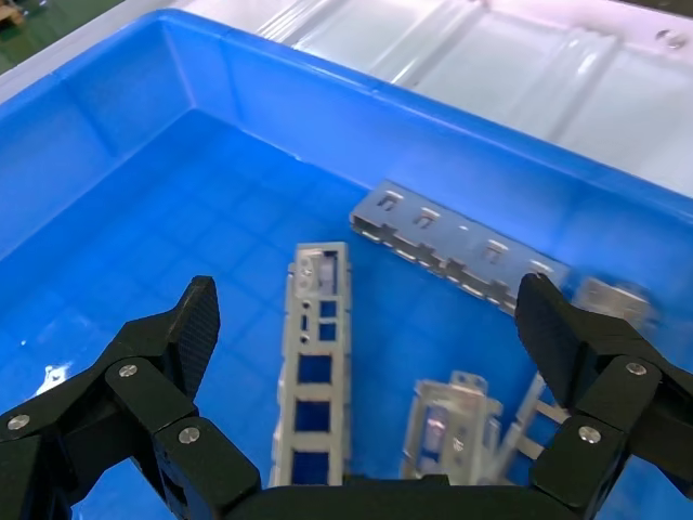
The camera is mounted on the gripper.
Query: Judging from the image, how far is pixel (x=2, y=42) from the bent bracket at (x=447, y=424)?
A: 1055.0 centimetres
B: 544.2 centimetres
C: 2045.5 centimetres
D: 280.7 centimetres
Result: D
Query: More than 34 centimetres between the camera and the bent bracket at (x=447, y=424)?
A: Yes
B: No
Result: B
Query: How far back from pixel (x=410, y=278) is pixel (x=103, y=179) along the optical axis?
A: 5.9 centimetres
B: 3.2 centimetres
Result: A
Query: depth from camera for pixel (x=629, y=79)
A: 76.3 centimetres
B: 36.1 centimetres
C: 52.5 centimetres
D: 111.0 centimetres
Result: B
